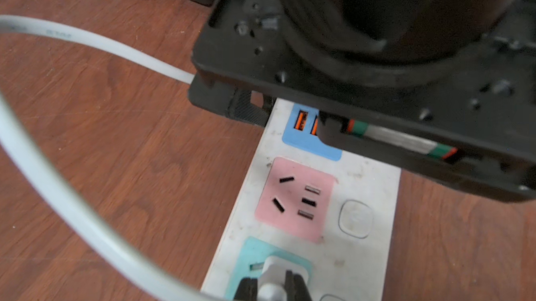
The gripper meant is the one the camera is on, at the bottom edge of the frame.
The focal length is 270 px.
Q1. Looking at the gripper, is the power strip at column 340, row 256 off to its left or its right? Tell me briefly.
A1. From what I can see, right.

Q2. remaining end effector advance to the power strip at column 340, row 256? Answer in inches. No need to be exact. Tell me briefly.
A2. Around 1 inch forward.

